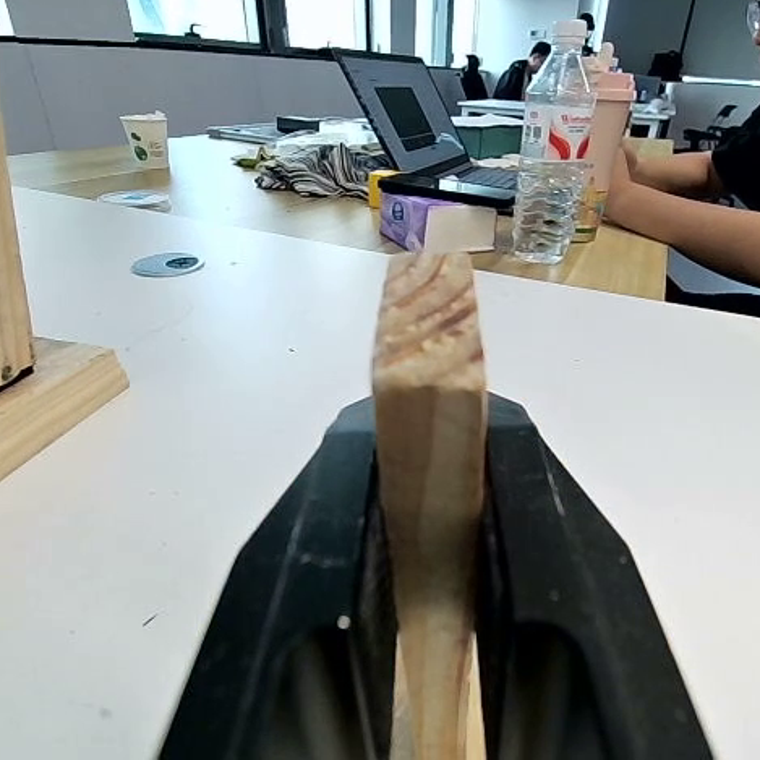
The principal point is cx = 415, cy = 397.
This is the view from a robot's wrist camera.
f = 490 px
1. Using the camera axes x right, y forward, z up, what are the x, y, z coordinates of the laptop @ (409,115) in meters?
-0.027, 0.836, 0.460
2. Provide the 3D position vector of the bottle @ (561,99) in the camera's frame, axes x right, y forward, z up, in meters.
0.130, 0.470, 0.274
